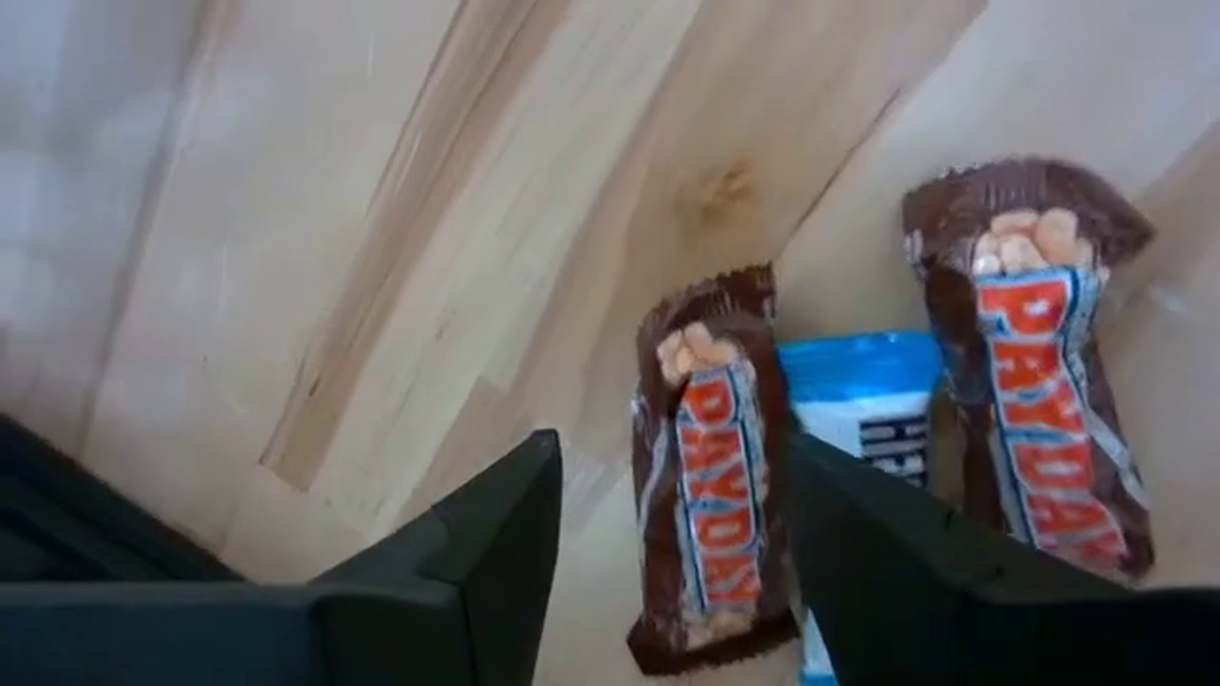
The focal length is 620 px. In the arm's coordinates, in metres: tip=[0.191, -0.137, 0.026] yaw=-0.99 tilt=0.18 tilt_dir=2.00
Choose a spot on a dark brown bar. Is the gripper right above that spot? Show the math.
Dark brown bar: pixel (710, 467)
Where the gripper would land: (679, 422)
Error right in the picture ≈ 0.006 m
Error up in the picture ≈ -0.010 m
Picture right, in the arm's axes = (cos(yaw), sin(yaw)) = (cos(-0.99), sin(-0.99)) = (0.549, -0.836)
Picture up, in the arm's axes = (-sin(yaw), cos(yaw)) = (0.836, 0.549)
Move = error right × picture right + error up × picture up = 0.006 × (0.549, -0.836) + (-0.010) × (0.836, 0.549) = (-0.005, -0.011) m
Target = tip + move = (0.191, -0.137) + (-0.005, -0.011) = (0.186, -0.148) m
Length of the move = √((-0.005)² + (-0.011)²) = 0.012 m
Lined up (within 0.02 m)? 0.012 < 0.02, so yes
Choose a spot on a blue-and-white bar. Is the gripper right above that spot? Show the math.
Blue-and-white bar: pixel (862, 404)
Where the gripper would land: (679, 422)
Error right in the picture ≈ 0.035 m
Error up in the picture ≈ 0.004 m
Picture right, in the arm's axes = (cos(yaw), sin(yaw)) = (cos(-0.99), sin(-0.99)) = (0.549, -0.836)
Picture up, in the arm's axes = (-sin(yaw), cos(yaw)) = (0.836, 0.549)
Move = error right × picture right + error up × picture up = 0.035 × (0.549, -0.836) + 0.004 × (0.836, 0.549) = (0.023, -0.027) m
Target = tip + move = (0.191, -0.137) + (0.023, -0.027) = (0.214, -0.164) m
Length of the move = √(0.023² + (-0.027)²) = 0.035 m
Lined up (within 0.02 m)? 0.035 ≥ 0.02, so no
